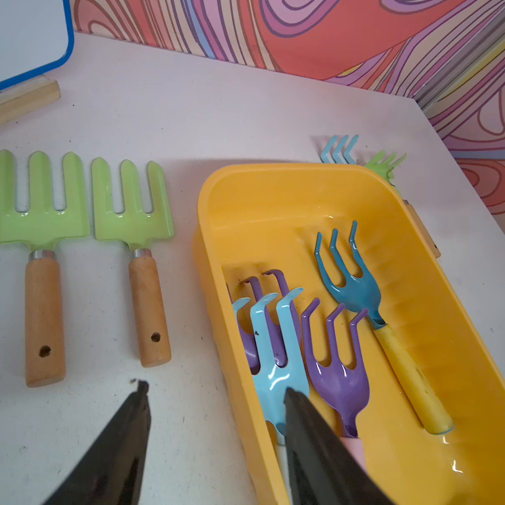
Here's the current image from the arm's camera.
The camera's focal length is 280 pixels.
### Figure out the distance from the fingertips to the green hand rake seen at (38, 227). [cm] Leave out the unit.
20.3

